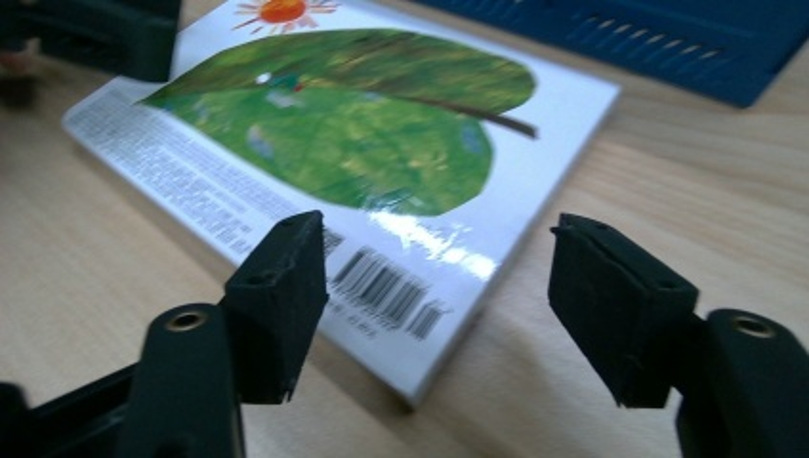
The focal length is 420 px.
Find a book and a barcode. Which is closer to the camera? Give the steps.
Book: pixel (338, 109), depth ≈ 15.7 cm
Barcode: pixel (374, 283), depth ≈ 10.6 cm
Depths: 10.6 < 15.7
Closer: barcode
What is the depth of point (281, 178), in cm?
13.7
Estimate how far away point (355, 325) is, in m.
0.106
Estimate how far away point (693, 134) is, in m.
0.154
